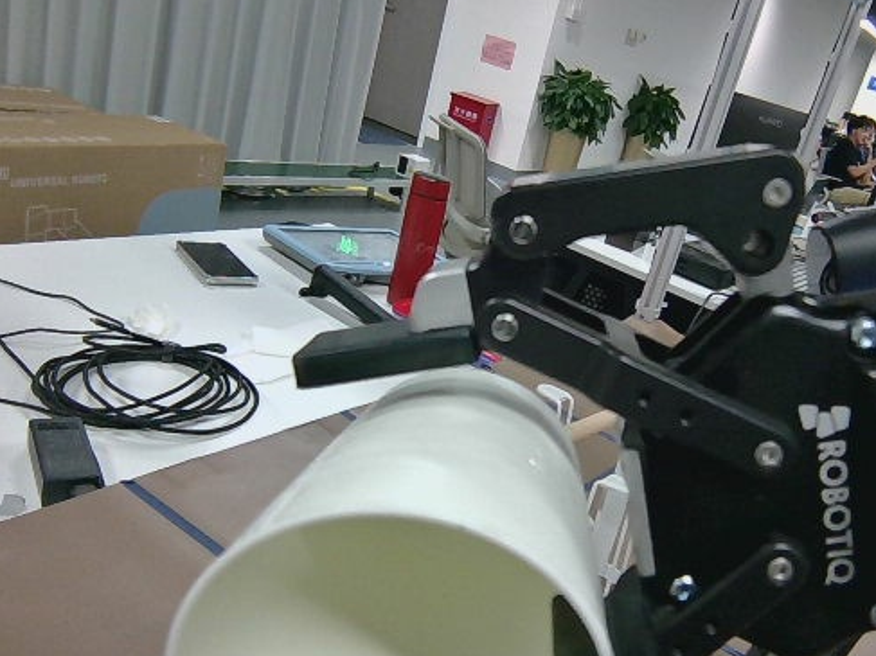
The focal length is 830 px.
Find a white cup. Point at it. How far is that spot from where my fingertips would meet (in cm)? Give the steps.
Where the fingertips would meet: at (612, 647), depth ≈ 16.0 cm
White cup: at (385, 595), depth ≈ 17.6 cm
Ahead = object depth − fingertip depth = 17.6 − 16.0 = 1.6 cm
Right of the fingertips ≈ -4.7 cm
Down from the fingertips ≈ -0.5 cm
Total distance = √(ahead² + right² + down²) = √(1.6² + (-4.7)² + (-0.5)²) = 5.0 cm
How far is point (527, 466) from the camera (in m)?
0.166
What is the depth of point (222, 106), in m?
3.947
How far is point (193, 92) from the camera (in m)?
3.801
